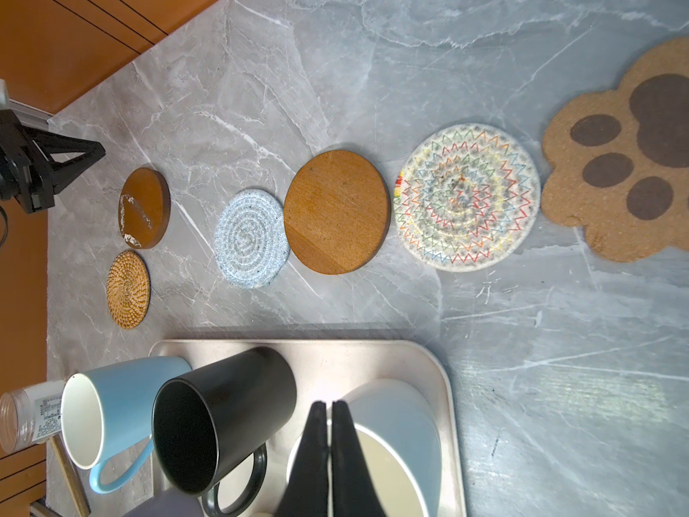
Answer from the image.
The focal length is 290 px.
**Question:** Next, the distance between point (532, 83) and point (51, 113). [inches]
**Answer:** Close to 34.2 in.

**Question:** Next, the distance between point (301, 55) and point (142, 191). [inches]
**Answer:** Close to 11.2 in.

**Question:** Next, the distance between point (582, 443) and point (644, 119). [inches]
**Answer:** Close to 7.7 in.

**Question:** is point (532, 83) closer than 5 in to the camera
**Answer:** no

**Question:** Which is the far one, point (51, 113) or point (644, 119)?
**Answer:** Point (51, 113) is farther.

